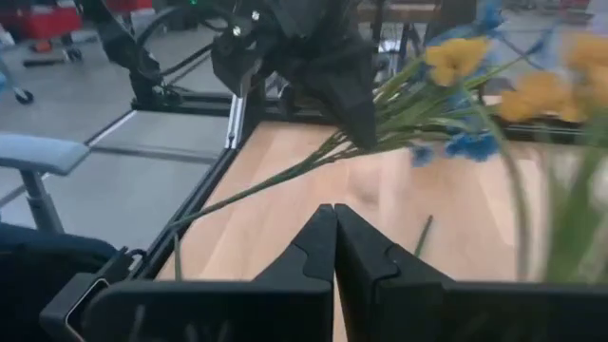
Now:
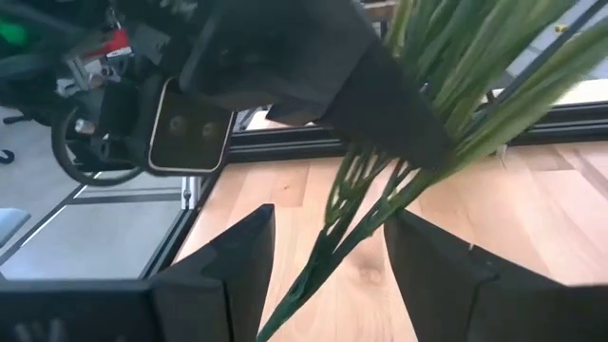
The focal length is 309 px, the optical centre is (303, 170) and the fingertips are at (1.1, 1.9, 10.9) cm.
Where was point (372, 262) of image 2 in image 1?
[370, 198]
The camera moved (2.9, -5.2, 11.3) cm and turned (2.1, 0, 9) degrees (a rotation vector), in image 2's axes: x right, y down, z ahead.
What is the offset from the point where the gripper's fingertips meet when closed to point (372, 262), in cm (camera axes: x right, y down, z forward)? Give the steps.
Same point in image 1: (370, 198)
Lens distortion: small
Without the rotation = (370, 198) rotated by (-2.1, 0, -9) degrees = (375, 199)
Shift in y = 199 - 262 = -63 px
Pixels from centre = 199 - 170 = 29 px
Depth = (focal length * move down - pixels from centre * move ahead) / shift = (309 * (-5.2) - 29 * 11.3) / (-63) = (-1606.8 - 327.7) / (-63) = -1934.5 / (-63) = 30.7 cm
Right of the camera = (x - centre x) * depth / focal length = (372 - 303) * 30.7 / 309 = 6.9 cm
Down from the camera = (y - centre y) * depth / focal length = (262 - 170) * 30.7 / 309 = 9.1 cm
Offset = (right, down, depth) - fingertips = (6.9, 9.1, 30.7) - (1.1, 1.9, 10.9) = (5.8, 7.2, 19.8) cm
If I closed now, would that point be between the fingertips? no
